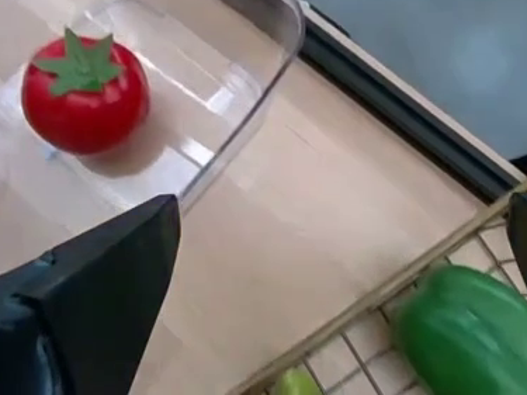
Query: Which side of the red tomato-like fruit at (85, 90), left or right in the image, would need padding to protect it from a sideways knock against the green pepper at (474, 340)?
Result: Right
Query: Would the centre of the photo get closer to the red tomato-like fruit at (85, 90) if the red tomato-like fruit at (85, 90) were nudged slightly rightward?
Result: Yes
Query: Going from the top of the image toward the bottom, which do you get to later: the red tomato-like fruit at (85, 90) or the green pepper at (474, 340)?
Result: The green pepper
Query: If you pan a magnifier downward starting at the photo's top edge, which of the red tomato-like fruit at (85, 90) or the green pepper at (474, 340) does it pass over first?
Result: The red tomato-like fruit
